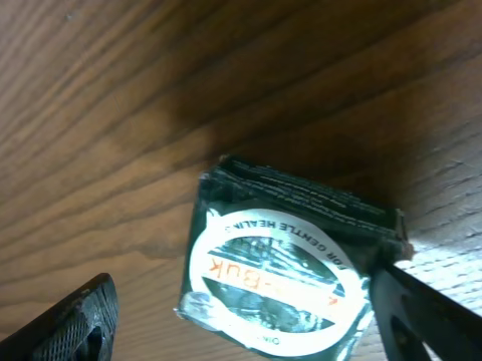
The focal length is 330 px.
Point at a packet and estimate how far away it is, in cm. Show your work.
Location: (291, 239)
Edge pixels: (189, 236), (368, 294)
Apparent span = sqrt((368 - 189)**2 + (294 - 236)**2) = 188 px
Physical span ~ 5.9 cm
Depth = focal length * physical span / apparent span = 330 * 5.9 / 188 = 10.4 cm
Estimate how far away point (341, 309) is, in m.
0.099
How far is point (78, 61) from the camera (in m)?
0.134
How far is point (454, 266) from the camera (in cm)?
10.4
